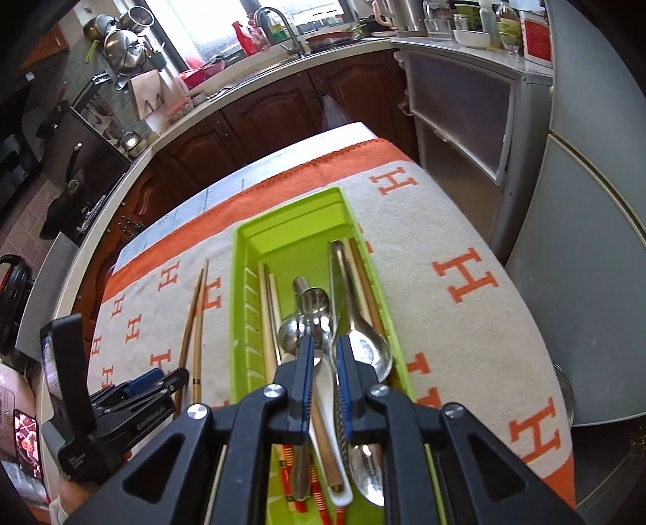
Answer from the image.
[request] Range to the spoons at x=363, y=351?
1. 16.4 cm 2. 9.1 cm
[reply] 1
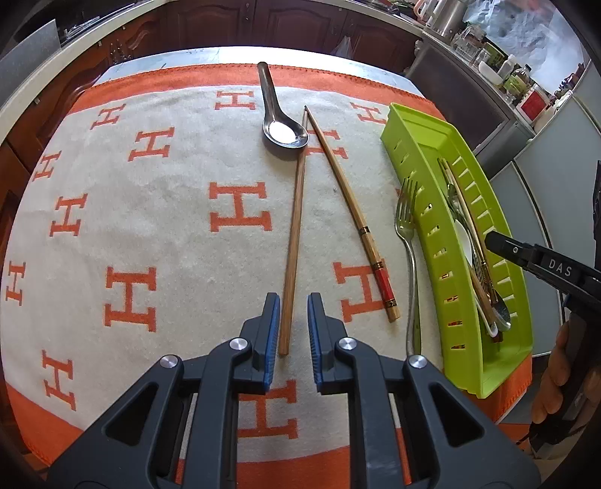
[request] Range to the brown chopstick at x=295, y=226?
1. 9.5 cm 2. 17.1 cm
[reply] 2
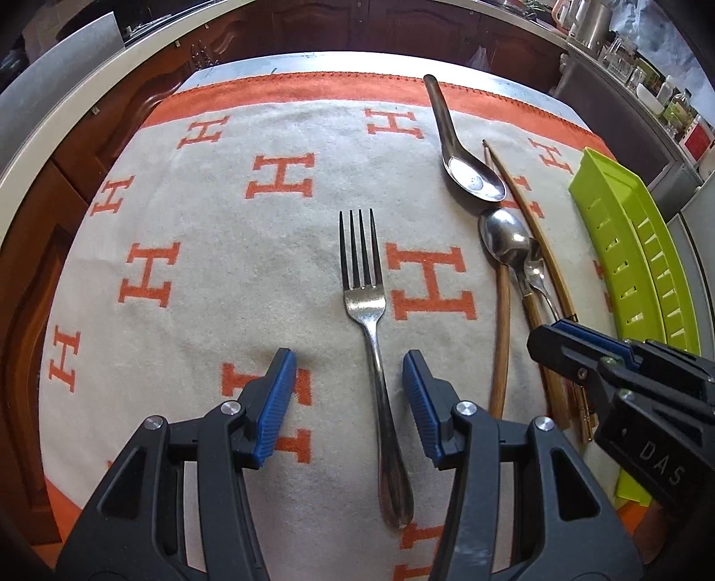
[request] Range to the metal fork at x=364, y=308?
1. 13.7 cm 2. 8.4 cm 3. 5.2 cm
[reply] 1
